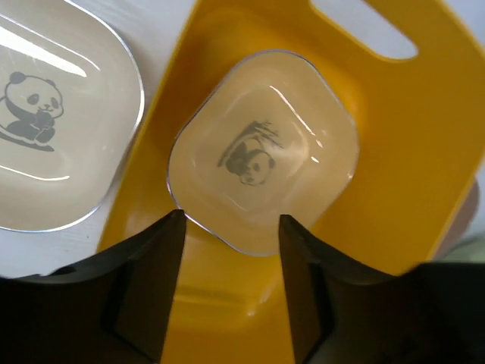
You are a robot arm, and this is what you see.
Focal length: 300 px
### What distance along the pointing axis separates the jaws from the cream plate at (268, 149) (centimeters)? Leave out the unit.
10.4

### right of the claw: the cream plate at (268, 149)? (yes/no)
yes

### How much further along its pointing direction must the tool tip go to reach the level of the orange-yellow plastic bin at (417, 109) (centimeters)? Leave out the unit.
10.8

### distance left right from fingers to the orange-yellow plastic bin (centimeters)? Leave out the unit. Positive means left.
-14.0

